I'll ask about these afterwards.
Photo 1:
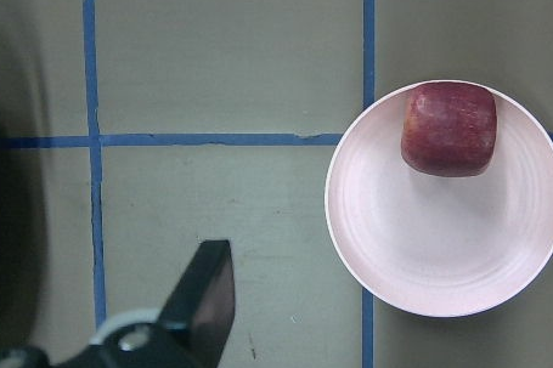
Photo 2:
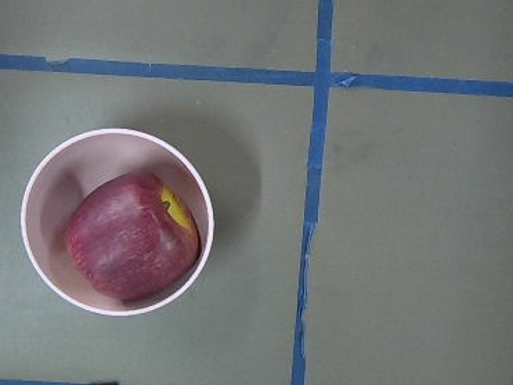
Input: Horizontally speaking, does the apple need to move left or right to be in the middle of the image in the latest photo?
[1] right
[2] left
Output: 1
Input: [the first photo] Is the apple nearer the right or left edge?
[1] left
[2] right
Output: 2
